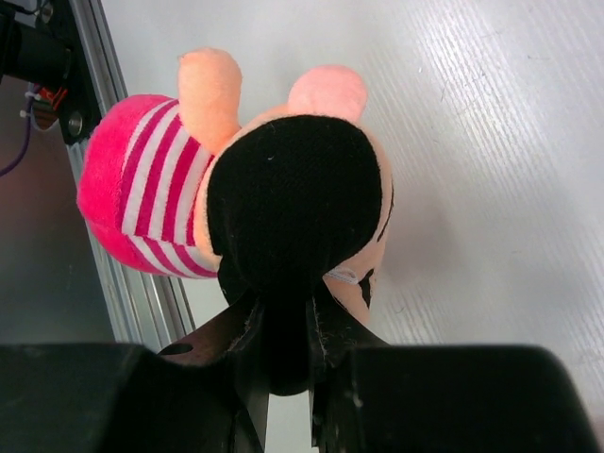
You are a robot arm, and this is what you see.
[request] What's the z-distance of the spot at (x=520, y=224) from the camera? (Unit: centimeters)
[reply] Around 22.4 cm.
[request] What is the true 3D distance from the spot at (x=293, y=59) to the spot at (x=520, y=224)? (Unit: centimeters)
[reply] Around 21.2 cm.
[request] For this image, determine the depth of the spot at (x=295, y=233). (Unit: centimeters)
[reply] Around 10.9 cm.
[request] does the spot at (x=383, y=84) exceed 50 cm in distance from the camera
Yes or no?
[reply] No.
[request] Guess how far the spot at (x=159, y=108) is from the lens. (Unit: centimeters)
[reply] Around 16.6 cm.
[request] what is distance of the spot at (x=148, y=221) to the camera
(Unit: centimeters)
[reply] Around 16.0 cm.
